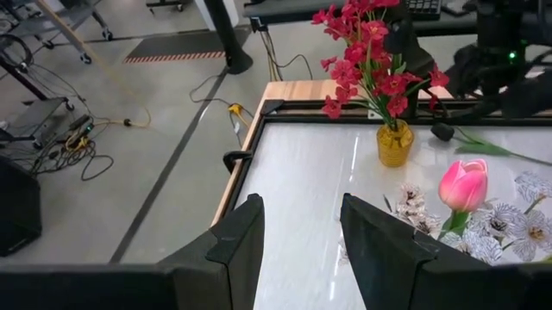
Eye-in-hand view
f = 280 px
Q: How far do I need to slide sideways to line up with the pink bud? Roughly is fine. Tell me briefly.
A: 5 inches right or so.
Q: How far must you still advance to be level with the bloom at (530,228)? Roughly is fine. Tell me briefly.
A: Estimated 3 inches.
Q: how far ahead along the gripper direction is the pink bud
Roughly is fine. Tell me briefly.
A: Still 4 inches.
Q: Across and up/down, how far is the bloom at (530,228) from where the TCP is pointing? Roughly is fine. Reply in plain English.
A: 7 inches right and 2 inches down in the end effector's frame.
